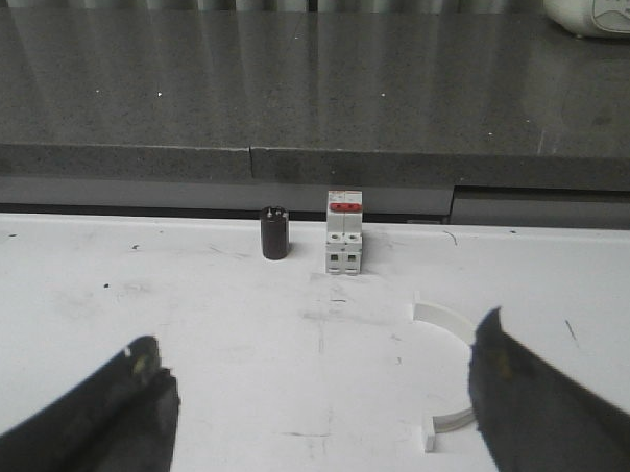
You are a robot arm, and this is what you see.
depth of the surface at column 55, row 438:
0.074 m
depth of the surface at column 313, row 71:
0.754 m
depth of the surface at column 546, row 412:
0.082 m
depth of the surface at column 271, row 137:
0.578 m
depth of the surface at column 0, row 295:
0.506 m
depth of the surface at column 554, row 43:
0.861 m
